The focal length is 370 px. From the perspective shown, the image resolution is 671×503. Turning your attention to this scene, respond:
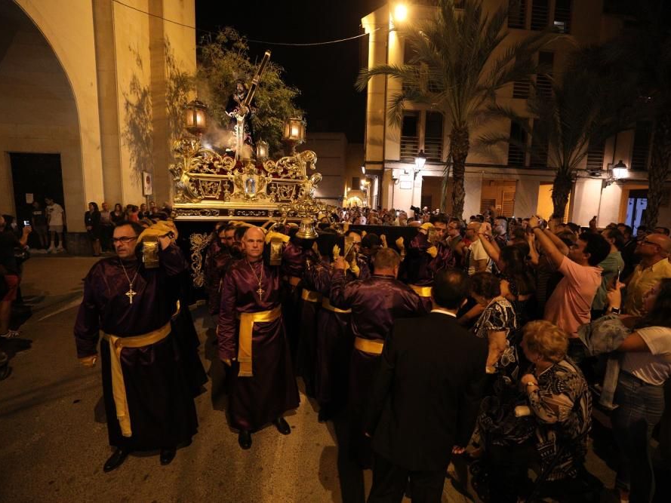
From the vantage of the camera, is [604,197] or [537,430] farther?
[604,197]

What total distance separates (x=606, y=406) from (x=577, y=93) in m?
15.2

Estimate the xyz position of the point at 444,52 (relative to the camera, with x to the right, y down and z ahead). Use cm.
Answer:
(332, -607, 1127)

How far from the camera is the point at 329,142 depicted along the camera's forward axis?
1459 inches

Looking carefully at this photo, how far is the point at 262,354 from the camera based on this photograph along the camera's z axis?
11.7 ft

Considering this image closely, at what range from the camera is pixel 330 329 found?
4.00 meters

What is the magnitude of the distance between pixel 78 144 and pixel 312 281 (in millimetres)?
12833

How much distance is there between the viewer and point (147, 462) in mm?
3333

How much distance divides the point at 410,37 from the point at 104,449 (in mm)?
12951

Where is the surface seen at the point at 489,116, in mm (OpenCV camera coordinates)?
(8018, -7015, 19129)

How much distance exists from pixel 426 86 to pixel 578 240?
13.4m

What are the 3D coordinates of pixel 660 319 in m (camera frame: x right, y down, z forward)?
(2.15, 0.45, 2.39)

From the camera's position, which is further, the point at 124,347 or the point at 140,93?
the point at 140,93

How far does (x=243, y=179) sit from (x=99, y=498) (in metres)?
3.88

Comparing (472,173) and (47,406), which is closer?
(47,406)

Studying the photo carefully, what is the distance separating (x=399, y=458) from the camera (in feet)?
6.95

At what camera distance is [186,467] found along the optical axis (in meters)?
3.27

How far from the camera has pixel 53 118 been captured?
41.4ft

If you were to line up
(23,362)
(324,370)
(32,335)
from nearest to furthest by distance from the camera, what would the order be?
(324,370), (23,362), (32,335)

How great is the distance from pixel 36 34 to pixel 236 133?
32.9 ft

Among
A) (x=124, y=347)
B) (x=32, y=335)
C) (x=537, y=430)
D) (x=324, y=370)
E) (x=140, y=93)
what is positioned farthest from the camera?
(x=140, y=93)

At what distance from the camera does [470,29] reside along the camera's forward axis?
1076cm

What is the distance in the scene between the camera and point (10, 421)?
12.8 ft
